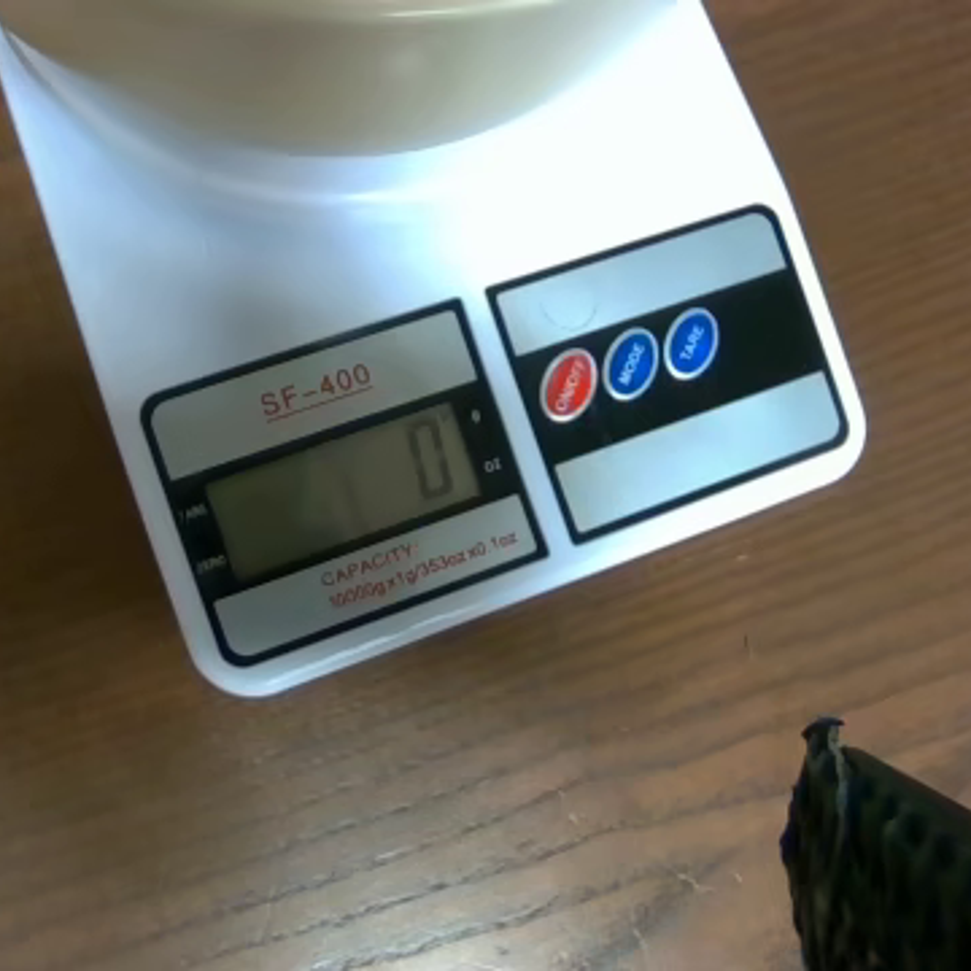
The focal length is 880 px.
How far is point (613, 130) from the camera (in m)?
0.186
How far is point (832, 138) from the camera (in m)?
0.217
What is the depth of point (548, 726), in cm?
18.5
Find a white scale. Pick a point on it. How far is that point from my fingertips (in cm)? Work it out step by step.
Where the fingertips would meet: at (372, 796), depth ~ 9.5 cm
White scale: at (467, 354), depth ~ 17.7 cm
Ahead = object depth - fingertip depth = 17.7 - 9.5 = 8.2 cm
Right of the fingertips ~ 1.8 cm
Down from the fingertips ~ -6.0 cm
Total distance = sqrt(ahead**2 + right**2 + down**2) = sqrt(8.2**2 + 1.8**2 + (-6.0)**2) = 10.3 cm
